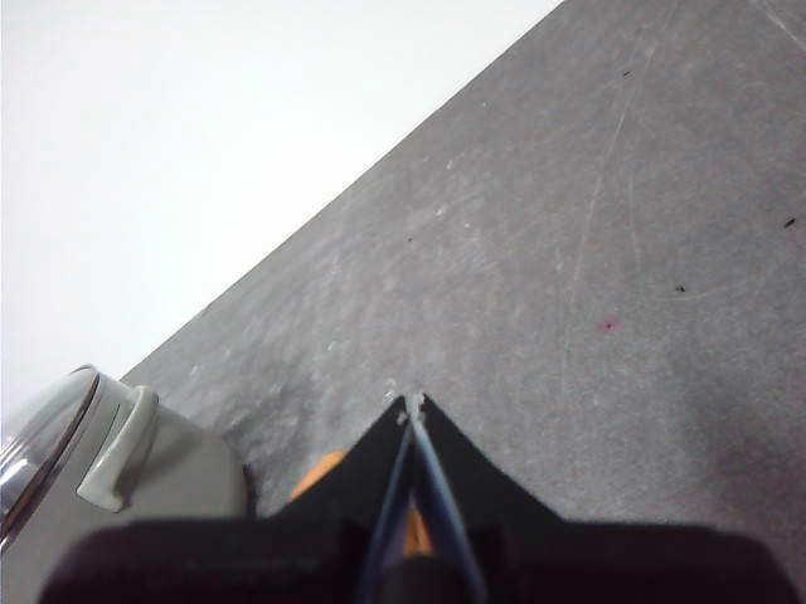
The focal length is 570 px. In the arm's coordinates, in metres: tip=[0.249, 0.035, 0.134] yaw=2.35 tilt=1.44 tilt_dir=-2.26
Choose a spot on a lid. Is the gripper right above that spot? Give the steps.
Lid: pixel (34, 443)
Where the gripper would land: below the image
Error right in the image ≈ -0.367 m
Error up in the image ≈ 0.216 m
Image right, in the arm's axes = (cos(yaw), sin(yaw)) = (cos(2.35), sin(2.35)) = (-0.703, 0.711)
Image up, in the arm's axes = (-sin(yaw), cos(yaw)) = (-0.711, -0.703)
Move = error right · image right + error up · image up = -0.367 · (-0.703, 0.711) + 0.216 · (-0.711, -0.703) = (0.104, -0.413) m
Goal = tip + move = (0.249, 0.035) + (0.104, -0.413) = (0.353, -0.378) m
Length of the move = √(0.104² + (-0.413)²) = 0.426 m
Lined up (within 0.02 m)? 0.426 ≥ 0.02, so no
